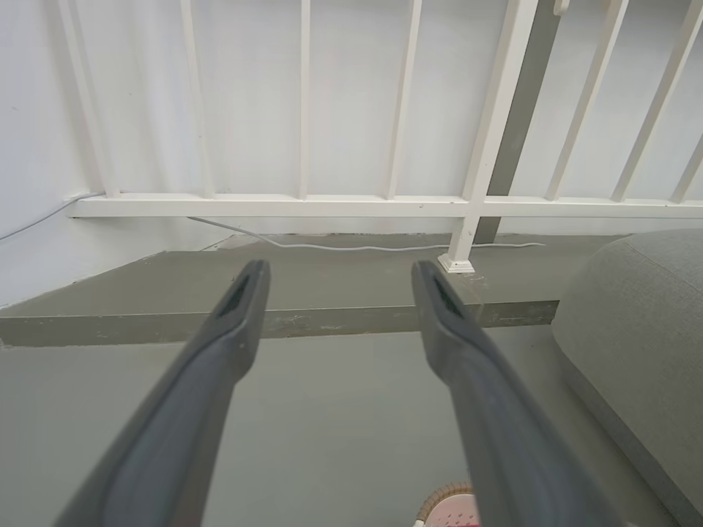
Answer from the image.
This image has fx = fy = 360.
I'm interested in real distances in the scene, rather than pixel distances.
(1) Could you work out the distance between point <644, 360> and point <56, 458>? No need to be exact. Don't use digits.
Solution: eighty-four centimetres
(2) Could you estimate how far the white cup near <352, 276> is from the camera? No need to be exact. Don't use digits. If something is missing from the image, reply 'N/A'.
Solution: N/A
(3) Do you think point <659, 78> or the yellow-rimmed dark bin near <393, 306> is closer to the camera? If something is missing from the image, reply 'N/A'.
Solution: N/A
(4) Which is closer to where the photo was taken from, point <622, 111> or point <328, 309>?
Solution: point <328, 309>
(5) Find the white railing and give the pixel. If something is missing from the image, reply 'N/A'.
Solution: <400, 206>
